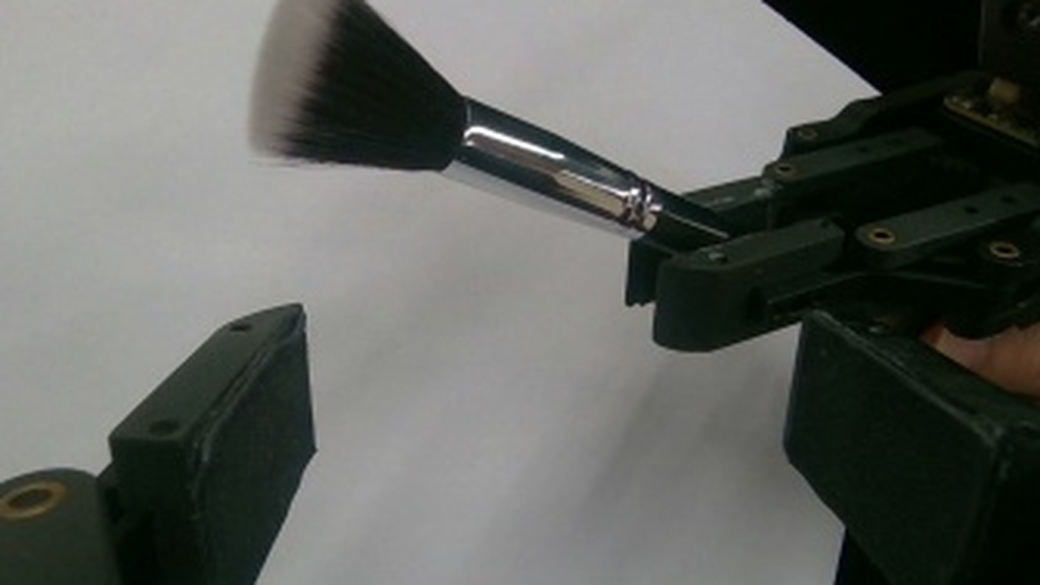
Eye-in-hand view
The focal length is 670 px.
farther from lens, the makeup brush or the brush handle:
The brush handle
the brush handle est. width:
0.5in
